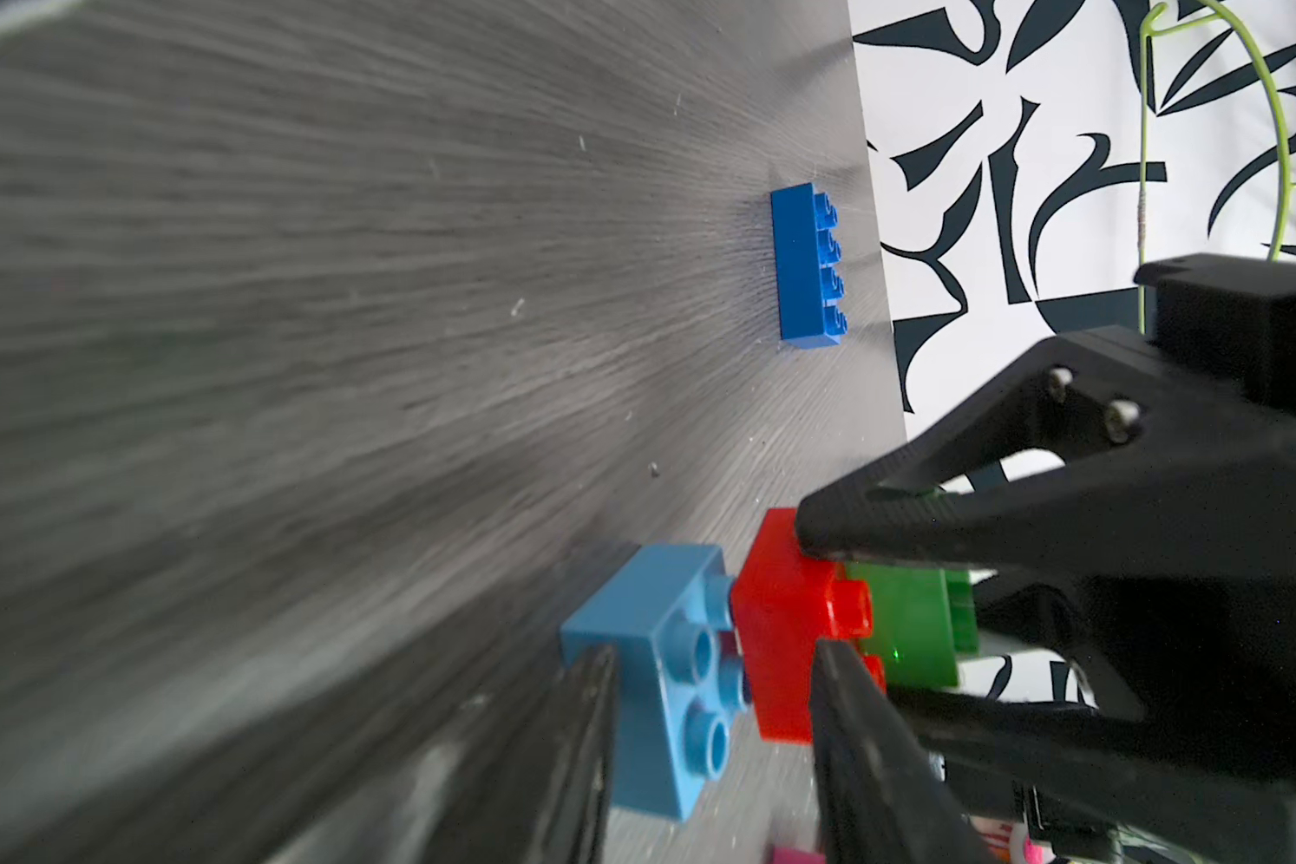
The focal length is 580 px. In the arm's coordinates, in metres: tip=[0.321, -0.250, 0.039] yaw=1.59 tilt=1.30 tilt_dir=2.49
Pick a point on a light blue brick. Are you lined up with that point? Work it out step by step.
Light blue brick: pixel (657, 657)
Spot straight below the gripper: (695, 678)
Gap right in the picture ≈ -0.007 m
Gap up in the picture ≈ 0.003 m
Picture right, in the arm's axes = (cos(yaw), sin(yaw)) = (cos(1.59), sin(1.59)) = (-0.019, 1.000)
Picture up, in the arm's axes = (-sin(yaw), cos(yaw)) = (-1.000, -0.019)
Move = gap right × picture right + gap up × picture up = -0.007 × (-0.019, 1.000) + 0.003 × (-1.000, -0.019) = (-0.003, -0.007) m
Target = tip + move = (0.321, -0.250) + (-0.003, -0.007) = (0.318, -0.257) m
Distance to move = √((-0.003)² + (-0.007)²) = 0.008 m
Lined up (within 0.02 m)? 0.008 < 0.02, so yes
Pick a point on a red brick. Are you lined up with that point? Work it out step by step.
Red brick: pixel (786, 622)
Spot straight below the gripper: (695, 678)
Gap right in the picture ≈ 0.009 m
Gap up in the picture ≈ 0.008 m
Picture right, in the arm's axes = (cos(yaw), sin(yaw)) = (cos(1.59), sin(1.59)) = (-0.019, 1.000)
Picture up, in the arm's axes = (-sin(yaw), cos(yaw)) = (-1.000, -0.019)
Move = gap right × picture right + gap up × picture up = 0.009 × (-0.019, 1.000) + 0.008 × (-1.000, -0.019) = (-0.008, 0.009) m
Target = tip + move = (0.321, -0.250) + (-0.008, 0.009) = (0.313, -0.241) m
Distance to move = √((-0.008)² + 0.009²) = 0.012 m
Lined up (within 0.02 m)? 0.012 < 0.02, so yes
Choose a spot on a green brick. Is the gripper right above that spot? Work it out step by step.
Green brick: pixel (911, 631)
Spot straight below the gripper: (695, 678)
Gap right in the picture ≈ 0.026 m
Gap up in the picture ≈ 0.005 m
Picture right, in the arm's axes = (cos(yaw), sin(yaw)) = (cos(1.59), sin(1.59)) = (-0.019, 1.000)
Picture up, in the arm's axes = (-sin(yaw), cos(yaw)) = (-1.000, -0.019)
Move = gap right × picture right + gap up × picture up = 0.026 × (-0.019, 1.000) + 0.005 × (-1.000, -0.019) = (-0.005, 0.026) m
Target = tip + move = (0.321, -0.250) + (-0.005, 0.026) = (0.316, -0.224) m
Distance to move = √((-0.005)² + 0.026²) = 0.026 m
Lined up (within 0.02 m)? 0.026 ≥ 0.02, so no
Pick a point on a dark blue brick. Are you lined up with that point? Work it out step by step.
Dark blue brick: pixel (804, 268)
Spot straight below the gripper: (695, 678)
Gap right in the picture ≈ 0.113 m
Gap up in the picture ≈ 0.131 m
Picture right, in the arm's axes = (cos(yaw), sin(yaw)) = (cos(1.59), sin(1.59)) = (-0.019, 1.000)
Picture up, in the arm's axes = (-sin(yaw), cos(yaw)) = (-1.000, -0.019)
Move = gap right × picture right + gap up × picture up = 0.113 × (-0.019, 1.000) + 0.131 × (-1.000, -0.019) = (-0.133, 0.111) m
Target = tip + move = (0.321, -0.250) + (-0.133, 0.111) = (0.188, -0.139) m
Distance to move = √((-0.133)² + 0.111²) = 0.173 m
Lined up (within 0.02 m)? 0.173 ≥ 0.02, so no
